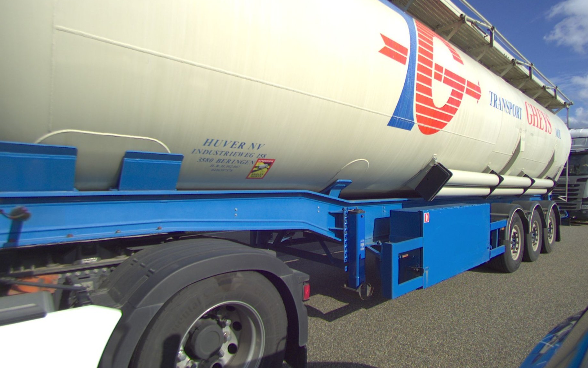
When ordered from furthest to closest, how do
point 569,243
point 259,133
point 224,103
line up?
point 569,243, point 259,133, point 224,103

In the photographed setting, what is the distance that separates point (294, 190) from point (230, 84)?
3.99ft

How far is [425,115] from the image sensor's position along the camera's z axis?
3.46 metres

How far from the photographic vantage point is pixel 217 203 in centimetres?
249

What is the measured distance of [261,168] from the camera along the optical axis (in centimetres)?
261

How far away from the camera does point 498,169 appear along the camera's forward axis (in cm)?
518

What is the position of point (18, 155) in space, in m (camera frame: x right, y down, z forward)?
(-1.37, -0.14, 1.58)

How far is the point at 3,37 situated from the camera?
136 centimetres

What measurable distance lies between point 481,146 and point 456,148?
0.72m

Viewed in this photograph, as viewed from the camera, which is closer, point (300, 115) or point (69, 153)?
point (69, 153)

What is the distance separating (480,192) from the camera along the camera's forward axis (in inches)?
196

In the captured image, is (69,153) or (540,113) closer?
(69,153)

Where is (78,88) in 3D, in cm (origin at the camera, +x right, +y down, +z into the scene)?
(-106, -45, 156)

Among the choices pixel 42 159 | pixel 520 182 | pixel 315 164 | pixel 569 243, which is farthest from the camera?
pixel 569 243

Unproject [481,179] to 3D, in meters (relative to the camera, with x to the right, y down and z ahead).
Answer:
(2.70, -0.07, 4.62)

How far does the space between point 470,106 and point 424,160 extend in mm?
930

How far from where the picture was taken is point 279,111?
2.31 m

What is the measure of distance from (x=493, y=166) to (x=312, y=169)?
12.6 feet

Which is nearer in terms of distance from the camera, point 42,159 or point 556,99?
point 42,159

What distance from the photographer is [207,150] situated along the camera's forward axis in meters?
2.22

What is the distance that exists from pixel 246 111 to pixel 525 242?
601 cm

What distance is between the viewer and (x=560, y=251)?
23.6 ft

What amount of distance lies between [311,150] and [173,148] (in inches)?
44.8
